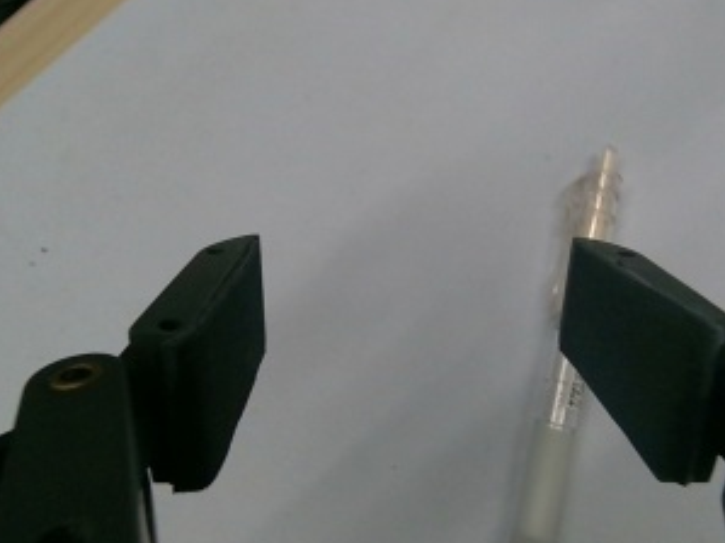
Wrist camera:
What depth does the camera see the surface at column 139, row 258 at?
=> Roughly 22.7 cm from the viewpoint.
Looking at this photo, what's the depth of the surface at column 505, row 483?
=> Roughly 15.9 cm.
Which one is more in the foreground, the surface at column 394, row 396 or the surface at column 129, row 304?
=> Should be the surface at column 394, row 396.
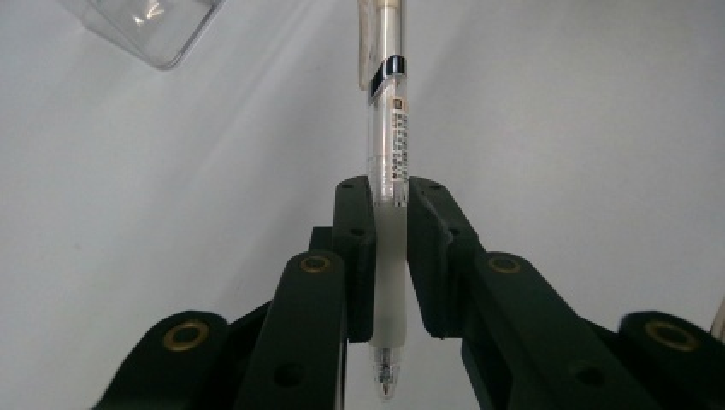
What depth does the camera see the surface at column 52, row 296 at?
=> Roughly 16.9 cm from the viewpoint.
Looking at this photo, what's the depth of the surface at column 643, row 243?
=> Roughly 17.4 cm.
